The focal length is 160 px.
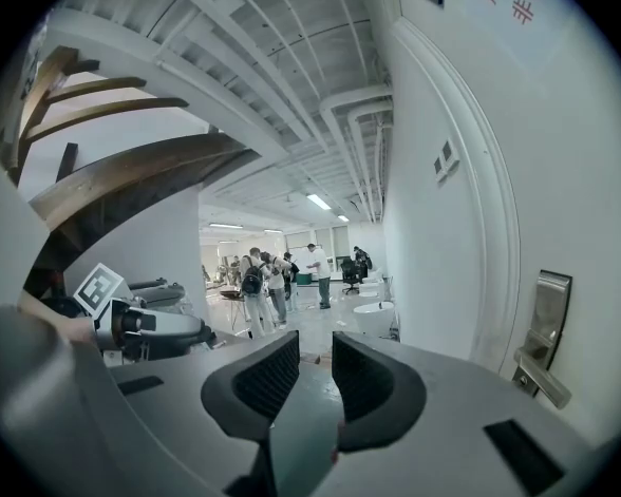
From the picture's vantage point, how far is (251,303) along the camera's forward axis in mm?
2509

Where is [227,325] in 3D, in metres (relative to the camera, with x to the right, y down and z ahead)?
(-1.856, 1.711, 3.095)

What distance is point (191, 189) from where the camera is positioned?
2.079 m

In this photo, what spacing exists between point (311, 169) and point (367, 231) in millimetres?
2613

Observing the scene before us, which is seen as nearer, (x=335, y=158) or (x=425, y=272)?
(x=425, y=272)

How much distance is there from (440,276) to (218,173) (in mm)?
2622

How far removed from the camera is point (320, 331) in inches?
107.57

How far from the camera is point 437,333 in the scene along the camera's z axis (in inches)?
24.55

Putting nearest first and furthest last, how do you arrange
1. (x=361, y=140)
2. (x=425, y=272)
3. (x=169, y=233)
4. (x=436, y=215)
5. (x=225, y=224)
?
(x=436, y=215) → (x=425, y=272) → (x=361, y=140) → (x=169, y=233) → (x=225, y=224)

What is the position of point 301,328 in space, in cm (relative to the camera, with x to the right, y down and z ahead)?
(-18.1, 159.5, 294.0)

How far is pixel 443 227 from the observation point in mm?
572

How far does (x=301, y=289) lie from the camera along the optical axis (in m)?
4.815

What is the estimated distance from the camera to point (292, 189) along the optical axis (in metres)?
2.816

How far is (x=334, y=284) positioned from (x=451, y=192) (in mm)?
4540

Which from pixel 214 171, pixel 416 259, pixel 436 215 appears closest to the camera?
pixel 436 215

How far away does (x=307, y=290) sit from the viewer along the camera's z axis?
15.885 ft

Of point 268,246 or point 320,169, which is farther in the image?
point 268,246

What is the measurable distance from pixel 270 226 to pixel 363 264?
2823 mm

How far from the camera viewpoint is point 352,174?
207.8 centimetres

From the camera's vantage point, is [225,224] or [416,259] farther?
[225,224]

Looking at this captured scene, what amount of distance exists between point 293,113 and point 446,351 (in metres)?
1.796

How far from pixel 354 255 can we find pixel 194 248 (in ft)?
12.461

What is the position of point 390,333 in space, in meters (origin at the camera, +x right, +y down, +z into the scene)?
(1.333, 1.428, 2.287)
